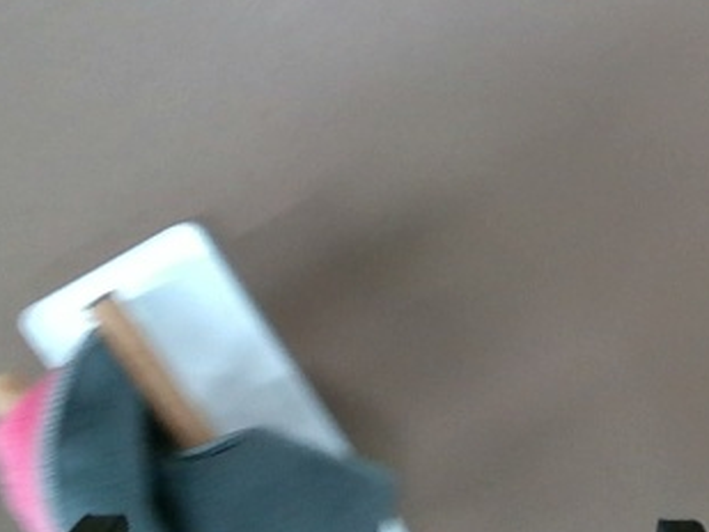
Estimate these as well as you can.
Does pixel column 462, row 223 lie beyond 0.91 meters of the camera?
Nope.
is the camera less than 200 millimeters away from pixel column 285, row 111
Nope.
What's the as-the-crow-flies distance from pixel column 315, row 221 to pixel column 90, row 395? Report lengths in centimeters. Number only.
15.9
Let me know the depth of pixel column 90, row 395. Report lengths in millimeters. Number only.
380
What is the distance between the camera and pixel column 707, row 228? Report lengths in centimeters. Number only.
49.3
